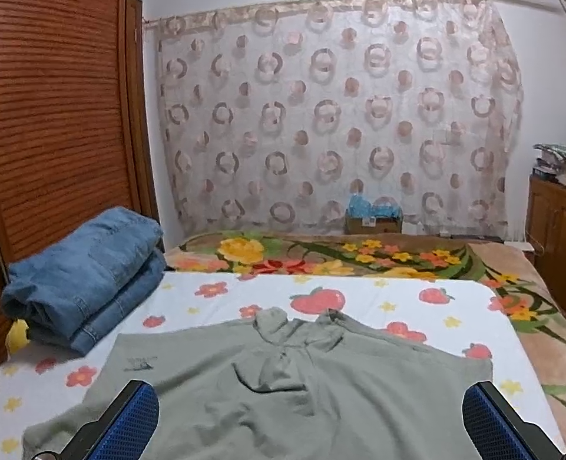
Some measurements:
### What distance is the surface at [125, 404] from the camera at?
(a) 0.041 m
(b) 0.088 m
b

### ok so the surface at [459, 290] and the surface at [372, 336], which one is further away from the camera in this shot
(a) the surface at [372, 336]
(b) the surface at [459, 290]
b

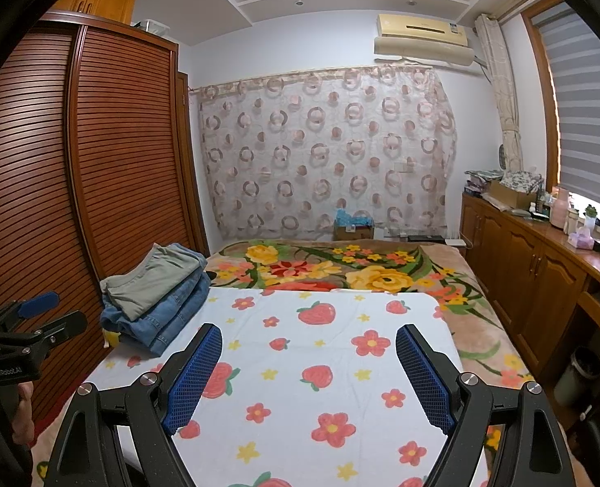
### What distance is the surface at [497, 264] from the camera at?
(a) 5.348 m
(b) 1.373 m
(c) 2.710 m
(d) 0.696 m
b

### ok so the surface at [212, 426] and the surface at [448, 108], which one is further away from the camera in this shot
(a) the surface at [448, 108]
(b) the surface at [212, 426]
a

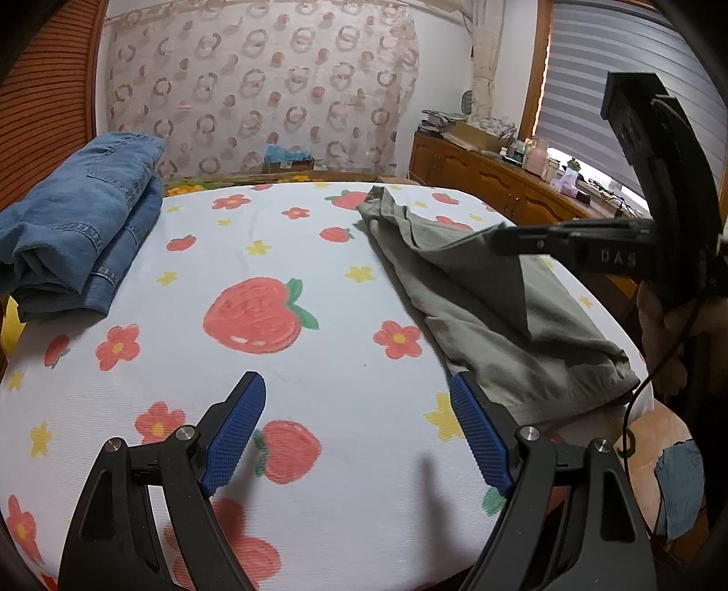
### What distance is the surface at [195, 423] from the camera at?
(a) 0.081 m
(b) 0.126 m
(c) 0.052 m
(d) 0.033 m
b

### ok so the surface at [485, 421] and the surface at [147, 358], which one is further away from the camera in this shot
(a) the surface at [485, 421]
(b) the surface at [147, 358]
b

